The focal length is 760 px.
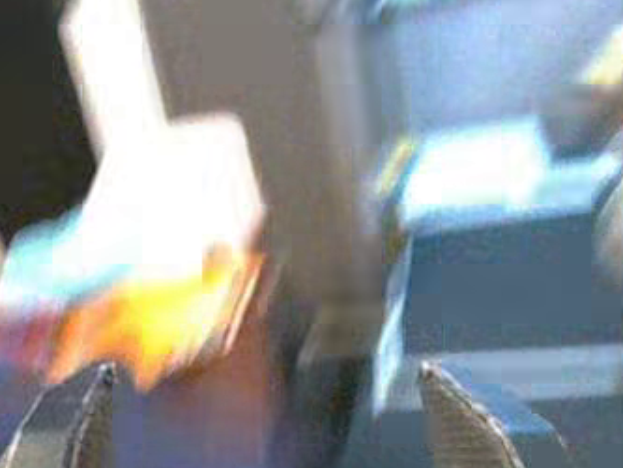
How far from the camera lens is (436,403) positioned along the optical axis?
0.367ft

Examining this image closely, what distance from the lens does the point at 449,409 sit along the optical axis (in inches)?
4.15

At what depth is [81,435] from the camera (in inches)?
3.34

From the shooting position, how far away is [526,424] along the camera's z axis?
92 millimetres
